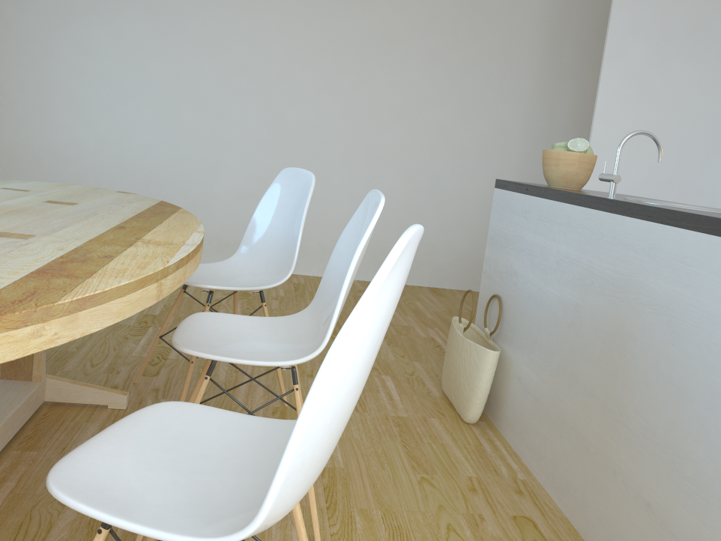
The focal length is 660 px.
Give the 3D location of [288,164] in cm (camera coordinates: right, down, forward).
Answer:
(-54, -80, 494)

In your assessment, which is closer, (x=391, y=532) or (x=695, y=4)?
(x=391, y=532)

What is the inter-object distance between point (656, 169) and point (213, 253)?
3.09 m

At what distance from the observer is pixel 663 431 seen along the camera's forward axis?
5.20ft

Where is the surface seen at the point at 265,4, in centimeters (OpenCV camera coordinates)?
(-69, -192, 469)

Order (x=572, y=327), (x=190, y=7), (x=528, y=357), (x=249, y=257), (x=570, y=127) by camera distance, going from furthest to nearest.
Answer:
(x=570, y=127) → (x=190, y=7) → (x=249, y=257) → (x=528, y=357) → (x=572, y=327)

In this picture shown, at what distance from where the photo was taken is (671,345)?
158 cm

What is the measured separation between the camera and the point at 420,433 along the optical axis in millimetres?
2484

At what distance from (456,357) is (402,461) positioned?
611 mm

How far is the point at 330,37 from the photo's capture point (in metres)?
4.80

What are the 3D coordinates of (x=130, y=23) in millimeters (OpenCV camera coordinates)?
(-1636, -1750, 4602)

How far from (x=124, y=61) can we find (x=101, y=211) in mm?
3132

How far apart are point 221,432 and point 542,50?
180 inches

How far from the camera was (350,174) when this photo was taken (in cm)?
501

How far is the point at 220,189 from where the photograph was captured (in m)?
4.91

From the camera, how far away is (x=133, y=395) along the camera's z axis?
8.20 feet

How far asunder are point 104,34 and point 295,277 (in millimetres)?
2204

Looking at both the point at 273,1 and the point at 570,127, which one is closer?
the point at 273,1

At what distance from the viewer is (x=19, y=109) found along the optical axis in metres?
4.62

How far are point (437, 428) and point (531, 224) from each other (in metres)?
0.85

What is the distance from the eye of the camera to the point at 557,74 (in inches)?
200

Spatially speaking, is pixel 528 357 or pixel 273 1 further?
pixel 273 1

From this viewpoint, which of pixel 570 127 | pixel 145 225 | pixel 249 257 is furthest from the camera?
pixel 570 127
